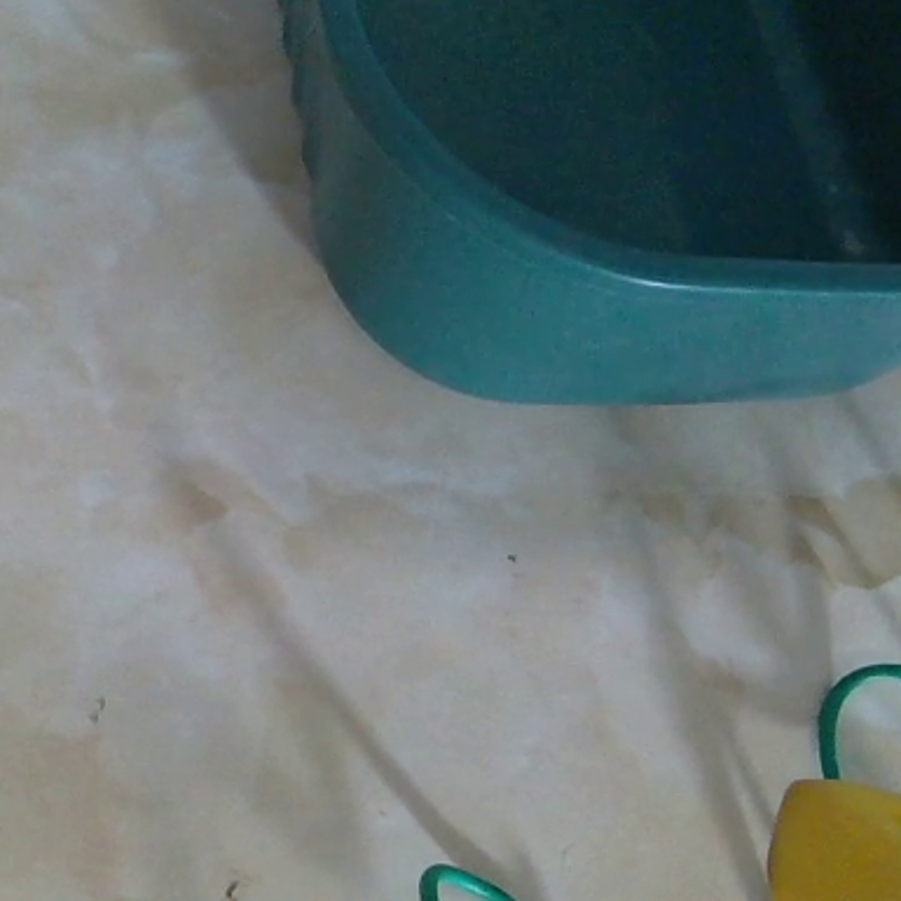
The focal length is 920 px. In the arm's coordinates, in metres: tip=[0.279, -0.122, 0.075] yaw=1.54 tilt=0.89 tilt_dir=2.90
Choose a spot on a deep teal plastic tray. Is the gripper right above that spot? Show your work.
Deep teal plastic tray: at (630, 157)
Going straight down, the gripper lands at: (248, 847)
Gap right in the image ≈ 0.085 m
Gap up in the image ≈ 0.157 m
Image right, in the arm's axes = (cos(yaw), sin(yaw)) = (cos(1.54), sin(1.54)) = (0.031, 1.000)
Image up, in the arm's axes = (-sin(yaw), cos(yaw)) = (-1.000, 0.031)
Move = gap right * image right + gap up * image up = 0.085 * (0.031, 1.000) + 0.157 * (-1.000, 0.031) = (-0.154, 0.090) m
Goal = tip + move = (0.279, -0.122) + (-0.154, 0.090) = (0.125, -0.032) m
Distance to move = sqrt((-0.154)^2 + 0.090^2) = 0.178 m
Lined up (within 0.02 m)? 0.178 >= 0.02, so no
